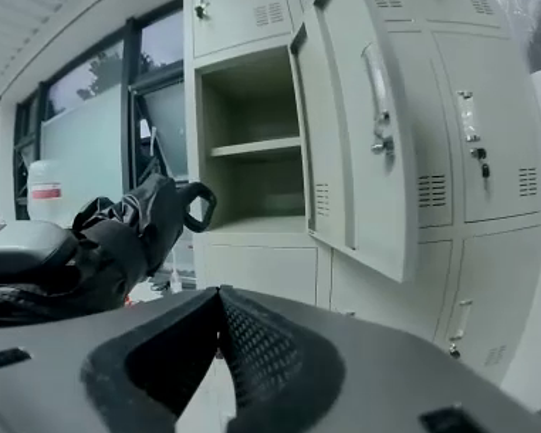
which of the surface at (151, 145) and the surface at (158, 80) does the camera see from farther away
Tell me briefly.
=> The more distant is the surface at (151, 145).
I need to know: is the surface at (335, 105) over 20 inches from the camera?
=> No
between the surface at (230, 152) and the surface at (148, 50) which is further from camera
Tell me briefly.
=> The surface at (148, 50) is farther.
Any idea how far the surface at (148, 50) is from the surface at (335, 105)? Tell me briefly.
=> ~73.3 inches
